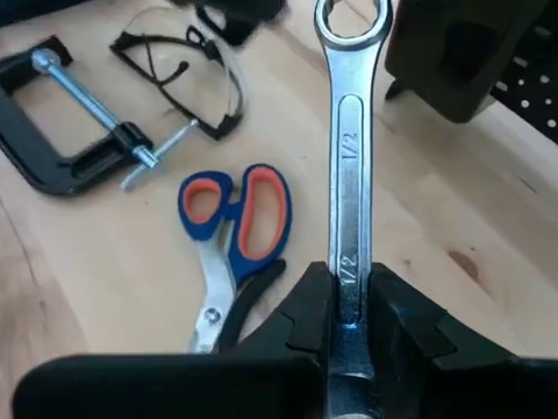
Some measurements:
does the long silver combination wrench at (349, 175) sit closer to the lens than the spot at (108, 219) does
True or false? true
